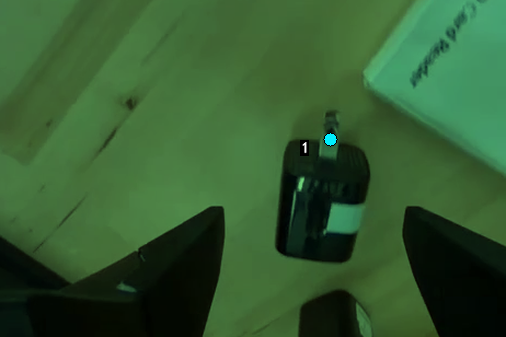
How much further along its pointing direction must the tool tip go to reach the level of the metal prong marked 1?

The metal prong marked 1: 29 millimetres.

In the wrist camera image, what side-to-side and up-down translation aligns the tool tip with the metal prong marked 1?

Move 5 millimetres to the right and 20 millimetres up to align with the metal prong marked 1.

